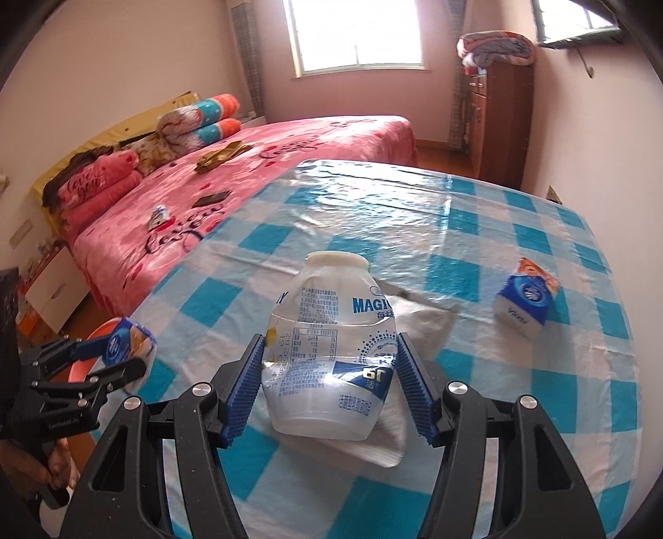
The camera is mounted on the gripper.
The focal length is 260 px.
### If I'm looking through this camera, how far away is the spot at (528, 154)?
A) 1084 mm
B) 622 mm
A

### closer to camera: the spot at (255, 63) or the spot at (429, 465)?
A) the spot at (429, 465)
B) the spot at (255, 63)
A

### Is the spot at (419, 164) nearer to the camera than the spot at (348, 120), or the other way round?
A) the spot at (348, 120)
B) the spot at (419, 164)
A

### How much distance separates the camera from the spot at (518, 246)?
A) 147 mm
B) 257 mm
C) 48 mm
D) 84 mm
B

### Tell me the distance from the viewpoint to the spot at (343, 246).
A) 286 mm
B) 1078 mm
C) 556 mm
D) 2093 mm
A

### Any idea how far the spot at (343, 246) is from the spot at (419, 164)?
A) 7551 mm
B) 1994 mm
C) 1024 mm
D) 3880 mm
B

